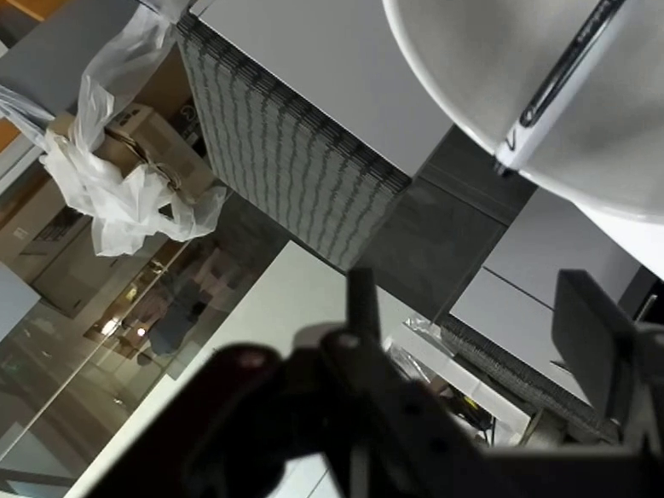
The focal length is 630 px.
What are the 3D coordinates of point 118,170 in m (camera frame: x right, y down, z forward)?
(-0.701, -0.261, 2.076)

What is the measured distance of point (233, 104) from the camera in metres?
1.19

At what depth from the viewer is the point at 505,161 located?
7.89 inches

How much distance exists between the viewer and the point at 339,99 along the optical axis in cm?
102.1

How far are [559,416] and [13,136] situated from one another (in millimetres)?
2774

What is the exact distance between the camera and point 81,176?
215.0 centimetres

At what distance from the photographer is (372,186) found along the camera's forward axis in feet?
3.53

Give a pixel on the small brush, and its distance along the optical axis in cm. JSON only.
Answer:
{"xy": [574, 66], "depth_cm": 17.6}

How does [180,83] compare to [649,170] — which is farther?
[180,83]

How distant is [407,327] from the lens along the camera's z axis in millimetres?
1730

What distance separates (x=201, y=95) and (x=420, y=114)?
49.6 centimetres

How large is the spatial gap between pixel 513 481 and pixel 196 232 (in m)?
2.24

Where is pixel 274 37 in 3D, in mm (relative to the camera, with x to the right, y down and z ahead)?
(-96, -356, 1046)

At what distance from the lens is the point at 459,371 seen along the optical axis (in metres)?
1.65

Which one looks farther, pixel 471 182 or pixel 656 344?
pixel 471 182

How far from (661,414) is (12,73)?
262.4 centimetres

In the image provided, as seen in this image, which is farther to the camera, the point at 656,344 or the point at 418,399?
the point at 656,344

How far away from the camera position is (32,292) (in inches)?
105.87
